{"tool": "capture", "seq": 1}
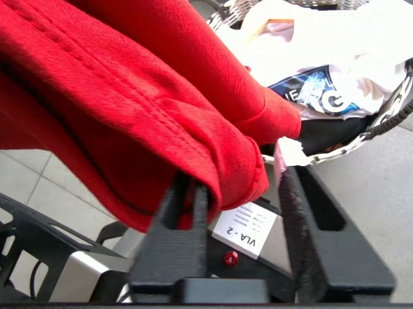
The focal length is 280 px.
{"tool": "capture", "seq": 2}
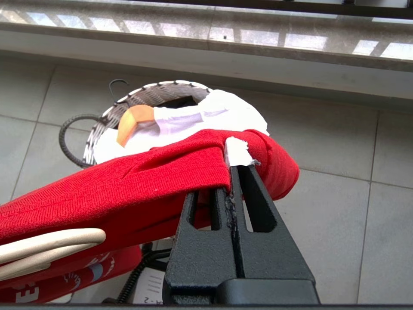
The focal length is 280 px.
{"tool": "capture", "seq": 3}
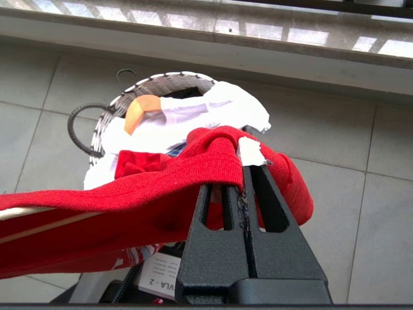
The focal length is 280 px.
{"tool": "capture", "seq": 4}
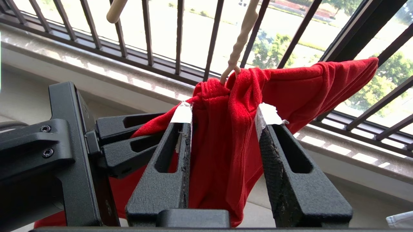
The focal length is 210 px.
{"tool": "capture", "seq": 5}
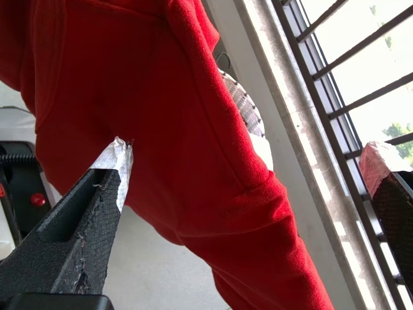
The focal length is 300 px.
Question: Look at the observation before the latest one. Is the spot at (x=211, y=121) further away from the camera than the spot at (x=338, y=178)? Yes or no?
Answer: no

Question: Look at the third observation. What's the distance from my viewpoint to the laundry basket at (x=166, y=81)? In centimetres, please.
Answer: Depth: 68.9 cm.

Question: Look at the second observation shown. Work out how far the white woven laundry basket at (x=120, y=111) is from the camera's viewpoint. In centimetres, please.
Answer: 67.8 cm.

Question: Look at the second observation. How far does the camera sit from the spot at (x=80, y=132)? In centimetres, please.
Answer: Maybe 104.4 cm.

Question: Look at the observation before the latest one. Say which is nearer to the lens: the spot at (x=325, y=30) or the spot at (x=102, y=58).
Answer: Pretty sure it's the spot at (x=325, y=30).

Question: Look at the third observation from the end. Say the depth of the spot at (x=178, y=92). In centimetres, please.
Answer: 72.0 cm from the camera.

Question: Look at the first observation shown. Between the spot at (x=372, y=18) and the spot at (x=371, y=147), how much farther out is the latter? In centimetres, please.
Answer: Approximately 29.8 cm.

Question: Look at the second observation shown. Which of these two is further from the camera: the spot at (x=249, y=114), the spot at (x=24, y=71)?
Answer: The more distant is the spot at (x=24, y=71).

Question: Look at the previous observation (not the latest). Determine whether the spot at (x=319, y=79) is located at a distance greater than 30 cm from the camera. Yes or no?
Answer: no

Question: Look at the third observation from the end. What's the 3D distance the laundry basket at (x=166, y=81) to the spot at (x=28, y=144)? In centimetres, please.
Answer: Roughly 74.1 cm in a straight line.

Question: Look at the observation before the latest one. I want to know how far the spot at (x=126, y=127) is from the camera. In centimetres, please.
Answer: I'd say 16.3 cm.

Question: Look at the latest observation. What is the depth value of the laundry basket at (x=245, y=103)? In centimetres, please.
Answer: About 81.6 cm from the camera.

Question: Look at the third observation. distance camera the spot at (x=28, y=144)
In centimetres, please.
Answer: Estimated at 110.1 cm.

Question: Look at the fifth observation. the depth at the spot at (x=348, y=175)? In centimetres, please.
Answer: Roughly 88.5 cm.

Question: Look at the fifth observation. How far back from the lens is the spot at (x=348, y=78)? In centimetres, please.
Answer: Close to 85.5 cm.

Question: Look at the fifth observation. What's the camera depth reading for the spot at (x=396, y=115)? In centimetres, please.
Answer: I'd estimate 75.5 cm.

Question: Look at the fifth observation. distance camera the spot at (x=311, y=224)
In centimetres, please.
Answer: 98.5 cm from the camera.

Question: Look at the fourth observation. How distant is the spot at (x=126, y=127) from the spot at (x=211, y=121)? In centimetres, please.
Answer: About 7.5 cm, straight-line.

